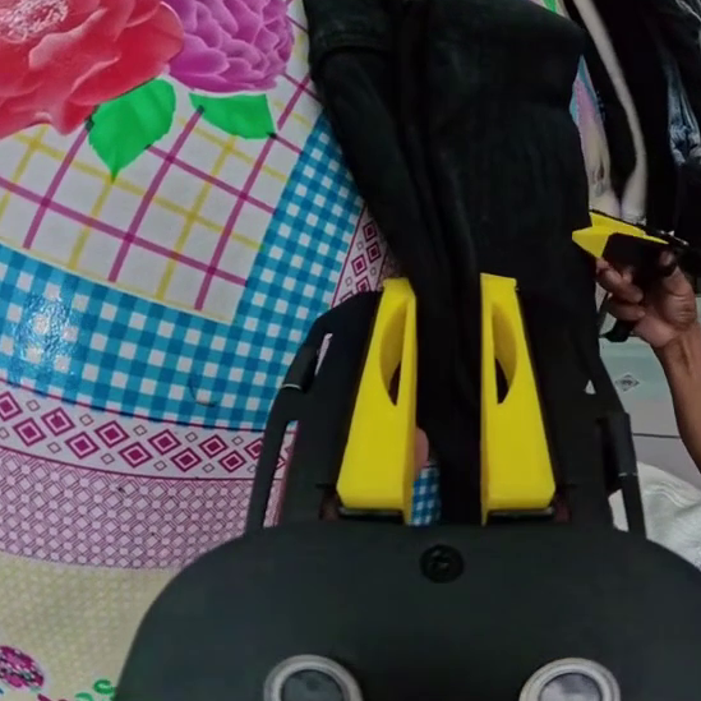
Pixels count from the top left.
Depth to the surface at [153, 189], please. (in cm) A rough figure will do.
10cm
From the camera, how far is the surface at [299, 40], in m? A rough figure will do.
0.12m
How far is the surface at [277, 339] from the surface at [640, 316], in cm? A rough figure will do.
33cm
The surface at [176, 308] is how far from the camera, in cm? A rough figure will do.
11cm
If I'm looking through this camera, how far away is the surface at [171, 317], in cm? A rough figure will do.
11cm
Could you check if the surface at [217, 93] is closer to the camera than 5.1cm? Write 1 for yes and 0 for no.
0
